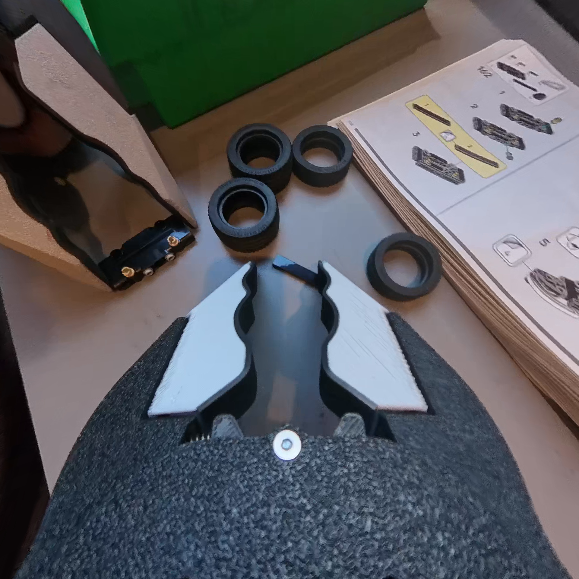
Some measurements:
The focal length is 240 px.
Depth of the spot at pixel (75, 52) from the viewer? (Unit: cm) about 11.1 centimeters
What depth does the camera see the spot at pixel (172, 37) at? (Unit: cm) about 14.0 centimeters
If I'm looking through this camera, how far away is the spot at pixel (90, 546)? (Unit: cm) about 3.9 centimeters
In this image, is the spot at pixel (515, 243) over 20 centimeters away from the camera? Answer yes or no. no
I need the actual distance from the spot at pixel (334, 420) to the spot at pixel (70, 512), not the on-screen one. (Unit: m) about 0.119 meters
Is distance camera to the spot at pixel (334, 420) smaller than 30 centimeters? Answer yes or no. yes
